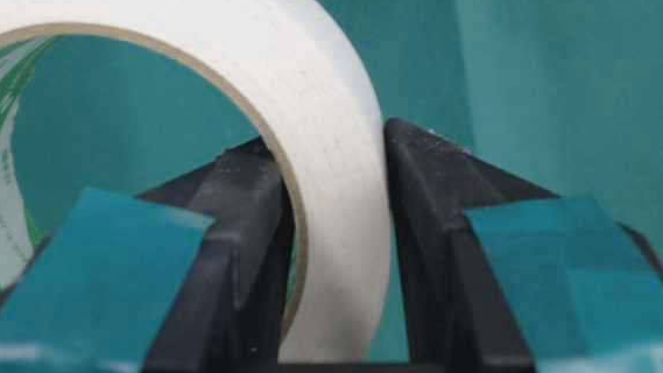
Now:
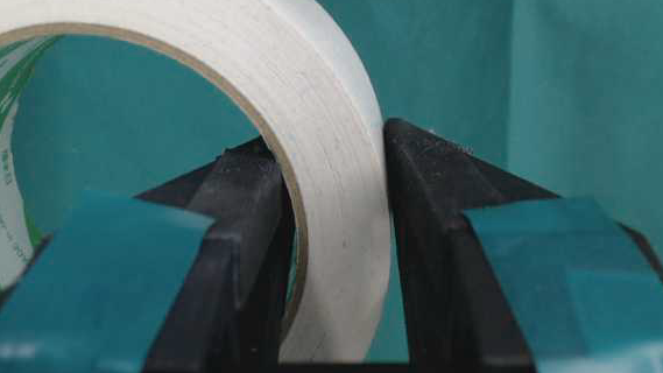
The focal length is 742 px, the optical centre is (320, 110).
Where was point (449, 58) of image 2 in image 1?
[386, 29]
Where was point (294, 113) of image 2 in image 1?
moved
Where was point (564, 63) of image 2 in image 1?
[517, 12]
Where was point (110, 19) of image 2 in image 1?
moved
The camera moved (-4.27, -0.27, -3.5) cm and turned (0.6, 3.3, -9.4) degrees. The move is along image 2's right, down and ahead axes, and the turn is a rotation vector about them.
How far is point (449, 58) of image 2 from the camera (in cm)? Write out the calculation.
Match in image 1: (386, 29)
Lens distortion: small
Without the rotation = (386, 29) rotated by (-0.6, -3.3, 9.4) degrees = (355, 45)
Shift in x = 355 - 449 = -94 px
Pixels from centre = 355 - 320 = 35 px
Depth = (focal length * move right - pixels from centre * move ahead) / shift = (742 * (-4.27) - 35 * (-3.5)) / (-94) = (-3168.34 - (-122.5)) / (-94) = -3045.84 / (-94) = 32.4 cm
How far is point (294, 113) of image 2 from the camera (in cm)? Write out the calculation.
Match in image 1: it moved, so can't triangulate
Depth by eye ~ 12.1 cm
